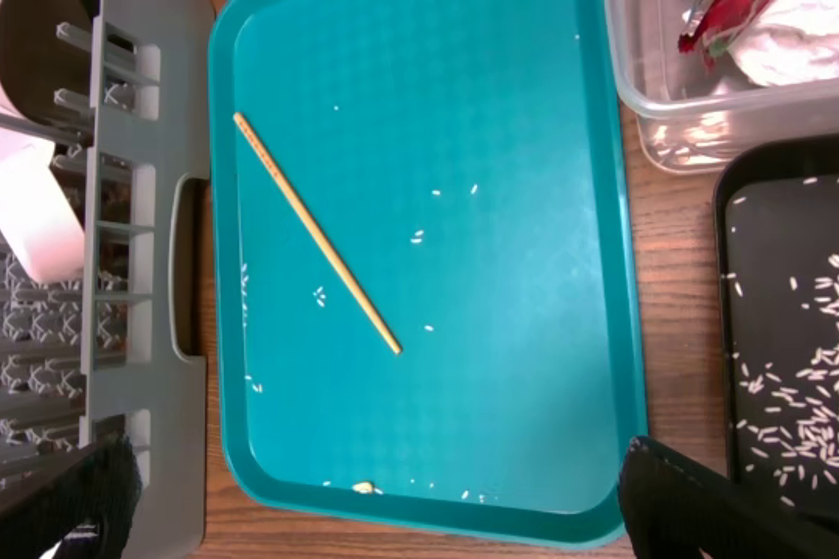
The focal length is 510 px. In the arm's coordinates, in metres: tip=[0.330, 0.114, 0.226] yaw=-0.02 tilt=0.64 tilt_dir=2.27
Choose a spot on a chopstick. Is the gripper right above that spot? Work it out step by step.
Chopstick: at (258, 146)
Going straight down, the gripper lands at: (547, 350)
Gap right in the image ≈ -0.224 m
Gap up in the image ≈ 0.153 m
Image right, in the arm's axes = (cos(yaw), sin(yaw)) = (cos(-0.02), sin(-0.02)) = (1.000, -0.020)
Image up, in the arm's axes = (-sin(yaw), cos(yaw)) = (0.020, 1.000)
Move = gap right · image right + gap up · image up = -0.224 · (1.000, -0.020) + 0.153 · (0.020, 1.000) = (-0.221, 0.157) m
New position = tip + move = (0.330, 0.114) + (-0.221, 0.157) = (0.109, 0.271) m
Length of the move = √((-0.221)² + 0.157²) = 0.271 m
Lined up (within 0.02 m)? 0.271 ≥ 0.02, so no
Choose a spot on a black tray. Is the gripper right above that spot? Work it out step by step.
Black tray: at (800, 222)
Going straight down, the gripper lands at: (547, 350)
Gap right in the image ≈ 0.122 m
Gap up in the image ≈ 0.070 m
Image right, in the arm's axes = (cos(yaw), sin(yaw)) = (cos(-0.02), sin(-0.02)) = (1.000, -0.020)
Image up, in the arm's axes = (-sin(yaw), cos(yaw)) = (0.020, 1.000)
Move = gap right · image right + gap up · image up = 0.122 · (1.000, -0.020) + 0.070 · (0.020, 1.000) = (0.123, 0.068) m
New position = tip + move = (0.330, 0.114) + (0.123, 0.068) = (0.453, 0.182) m
Length of the move = √(0.123² + 0.068²) = 0.141 m
Lined up (within 0.02 m)? 0.141 ≥ 0.02, so no
